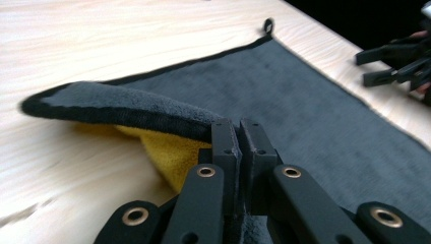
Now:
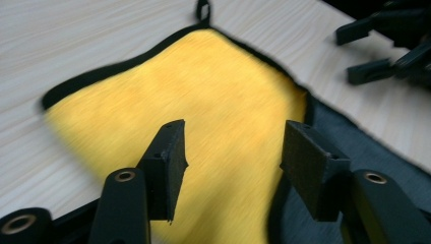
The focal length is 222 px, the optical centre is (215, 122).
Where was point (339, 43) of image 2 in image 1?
[357, 63]
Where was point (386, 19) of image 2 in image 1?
[392, 49]
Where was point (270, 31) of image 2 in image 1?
[309, 48]
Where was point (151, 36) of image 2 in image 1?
[236, 36]
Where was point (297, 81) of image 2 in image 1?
[328, 78]
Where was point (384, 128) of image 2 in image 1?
[388, 114]
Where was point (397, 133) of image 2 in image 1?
[398, 119]
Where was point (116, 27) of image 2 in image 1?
[216, 27]
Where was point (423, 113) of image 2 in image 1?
[418, 113]
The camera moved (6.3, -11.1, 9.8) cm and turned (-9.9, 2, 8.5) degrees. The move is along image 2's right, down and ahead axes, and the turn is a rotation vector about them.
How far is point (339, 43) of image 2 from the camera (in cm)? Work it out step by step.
In image 1: (357, 63)
Lens distortion: small
With the camera's turn undone = (357, 63) rotated by (9.9, -2, -8.5) degrees = (342, 0)
Shift in y = 0 − 43 = -43 px
Pixels from centre = 0 − 122 = -122 px
Depth = (focal length × move down − pixels from centre × move ahead) ÷ shift = (222 × (-11.1) − (-122) × 9.8) ÷ (-43) = (-2464.2 − (-1195.6)) ÷ (-43) = -1268.6 ÷ (-43) = 29.5 cm
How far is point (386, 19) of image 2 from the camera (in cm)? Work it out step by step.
In image 1: (392, 49)
Lens distortion: small
With the camera's turn undone = (392, 49) rotated by (9.9, -2, -8.5) degrees = (378, -21)
Shift in y = -21 − 19 = -40 px
Pixels from centre = -21 − 122 = -143 px
Depth = (focal length × move down − pixels from centre × move ahead) ÷ shift = (222 × (-11.1) − (-143) × 9.8) ÷ (-40) = (-2464.2 − (-1401.4)) ÷ (-40) = -1062.8 ÷ (-40) = 26.6 cm
